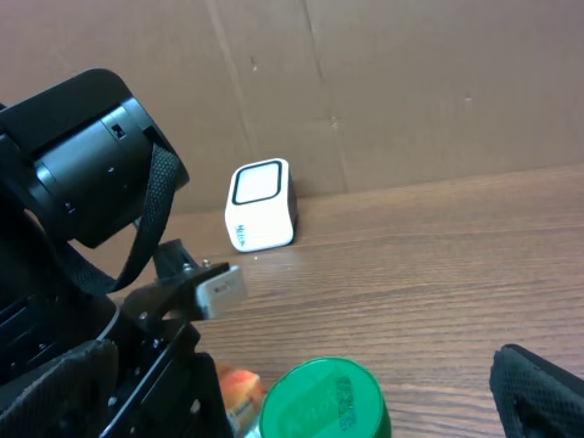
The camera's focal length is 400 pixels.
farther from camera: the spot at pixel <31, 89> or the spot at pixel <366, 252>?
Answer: In this photo, of the spot at pixel <31, 89> and the spot at pixel <366, 252>, the more distant one is the spot at pixel <31, 89>.
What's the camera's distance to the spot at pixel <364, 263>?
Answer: By my estimate, the spot at pixel <364, 263> is 45.0 centimetres from the camera.
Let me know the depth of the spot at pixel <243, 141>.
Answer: The spot at pixel <243, 141> lies at roughly 66.7 centimetres from the camera.
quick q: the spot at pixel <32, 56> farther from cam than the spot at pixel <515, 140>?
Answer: yes
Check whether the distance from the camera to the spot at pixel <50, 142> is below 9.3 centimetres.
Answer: no
